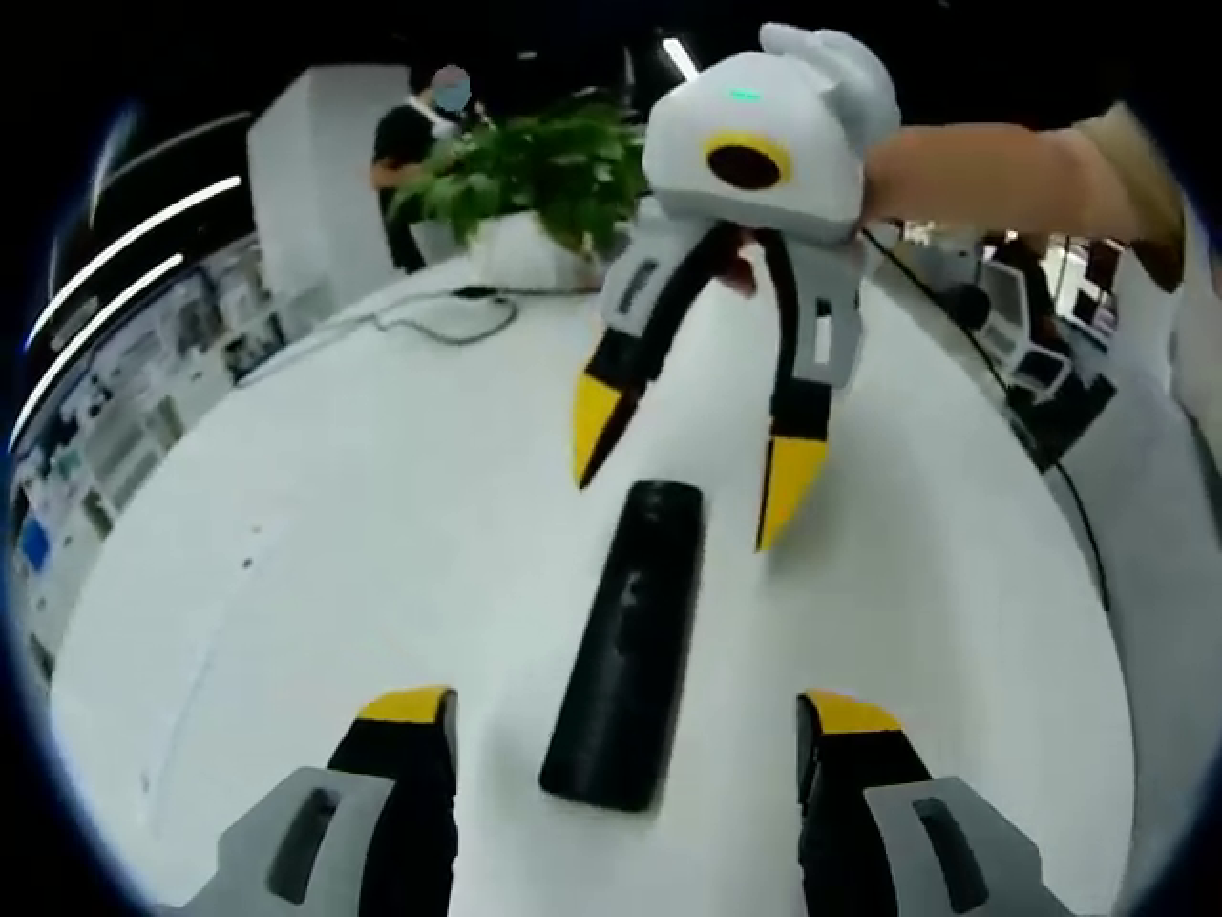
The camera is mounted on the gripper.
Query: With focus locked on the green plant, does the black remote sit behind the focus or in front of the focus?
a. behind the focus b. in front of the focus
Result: b. in front of the focus
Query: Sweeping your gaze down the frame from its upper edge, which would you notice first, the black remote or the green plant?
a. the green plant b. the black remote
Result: a. the green plant
